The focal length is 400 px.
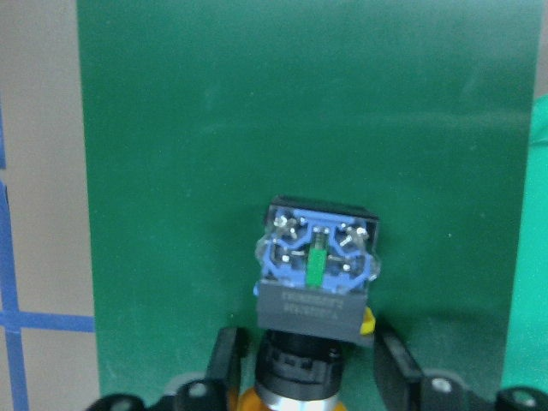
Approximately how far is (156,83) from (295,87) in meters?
0.049

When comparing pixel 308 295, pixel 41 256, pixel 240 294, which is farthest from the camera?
pixel 41 256

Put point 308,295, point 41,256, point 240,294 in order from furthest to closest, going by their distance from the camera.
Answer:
point 41,256
point 240,294
point 308,295

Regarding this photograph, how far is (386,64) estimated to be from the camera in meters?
0.132

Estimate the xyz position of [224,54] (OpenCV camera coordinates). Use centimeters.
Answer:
(-1.7, -5.2, 13.6)

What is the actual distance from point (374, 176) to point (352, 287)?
0.039 m

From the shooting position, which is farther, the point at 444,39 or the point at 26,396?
the point at 26,396

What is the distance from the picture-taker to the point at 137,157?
143 millimetres

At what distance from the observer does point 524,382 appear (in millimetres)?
216

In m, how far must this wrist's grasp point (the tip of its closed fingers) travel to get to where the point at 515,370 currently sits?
0.135

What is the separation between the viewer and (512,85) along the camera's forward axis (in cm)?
13.0

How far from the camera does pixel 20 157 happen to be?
8.53 inches

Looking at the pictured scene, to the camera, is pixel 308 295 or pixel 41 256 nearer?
pixel 308 295

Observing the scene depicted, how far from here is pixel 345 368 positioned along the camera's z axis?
0.491ft

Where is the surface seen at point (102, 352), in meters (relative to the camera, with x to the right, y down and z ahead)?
(-0.067, 0.057, 0.154)

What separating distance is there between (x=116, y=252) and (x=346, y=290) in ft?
0.280

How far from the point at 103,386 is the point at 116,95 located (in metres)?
0.111

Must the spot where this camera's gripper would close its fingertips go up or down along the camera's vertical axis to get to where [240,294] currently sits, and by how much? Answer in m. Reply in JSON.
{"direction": "up", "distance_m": 0.025}

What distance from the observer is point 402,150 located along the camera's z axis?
136 mm

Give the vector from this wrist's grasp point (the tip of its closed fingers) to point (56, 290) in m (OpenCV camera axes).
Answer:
(-0.137, -0.009, 0.068)

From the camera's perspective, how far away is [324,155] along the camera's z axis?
13.8 cm

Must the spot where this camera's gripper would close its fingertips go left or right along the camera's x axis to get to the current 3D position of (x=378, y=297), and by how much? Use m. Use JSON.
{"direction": "right", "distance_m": 0.025}

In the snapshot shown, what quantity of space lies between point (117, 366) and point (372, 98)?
13.8 cm

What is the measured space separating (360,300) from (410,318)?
3.3 centimetres

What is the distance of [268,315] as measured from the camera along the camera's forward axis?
12.7 cm

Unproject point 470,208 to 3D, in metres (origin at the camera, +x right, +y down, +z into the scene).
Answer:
(0.067, 0.001, 0.137)

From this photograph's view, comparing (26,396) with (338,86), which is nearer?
(338,86)
